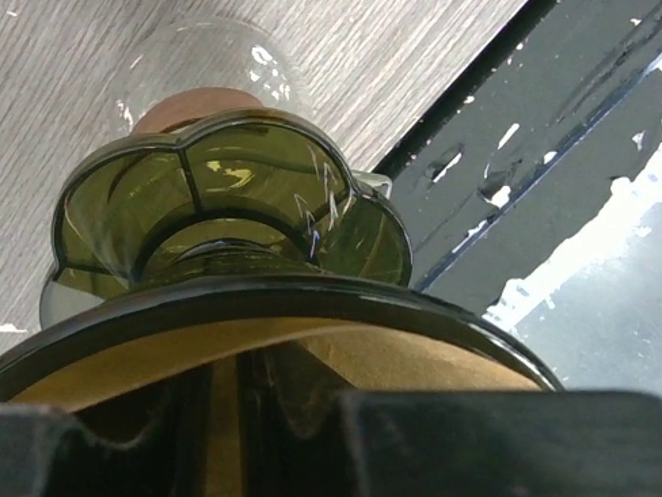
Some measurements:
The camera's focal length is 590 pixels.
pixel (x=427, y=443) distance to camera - 3.4 cm
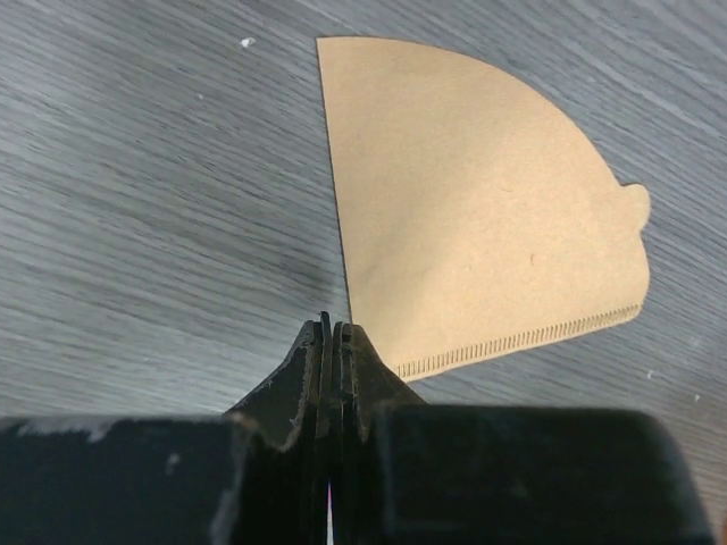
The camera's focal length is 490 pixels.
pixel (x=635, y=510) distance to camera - 3.1 cm
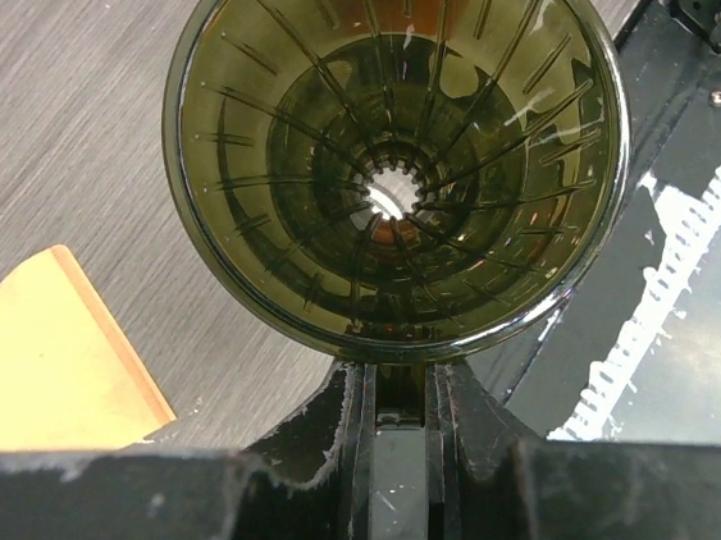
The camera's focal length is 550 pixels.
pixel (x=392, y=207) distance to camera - 20.4 cm
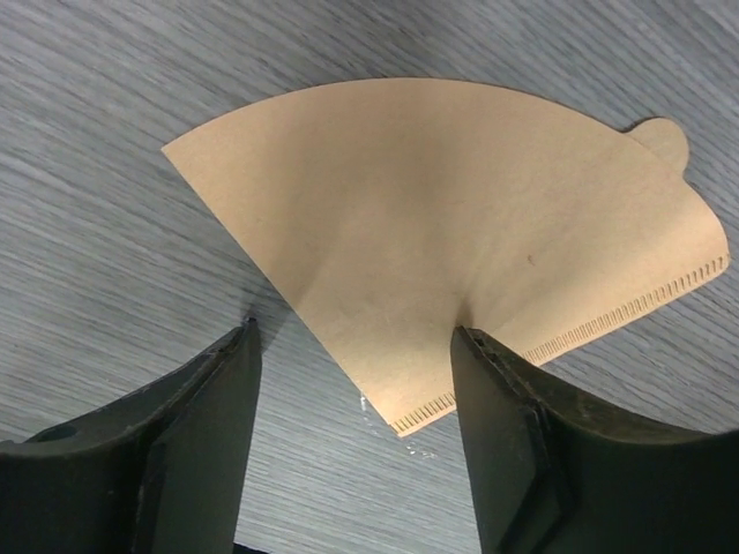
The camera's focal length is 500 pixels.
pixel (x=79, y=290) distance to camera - 14.2 cm
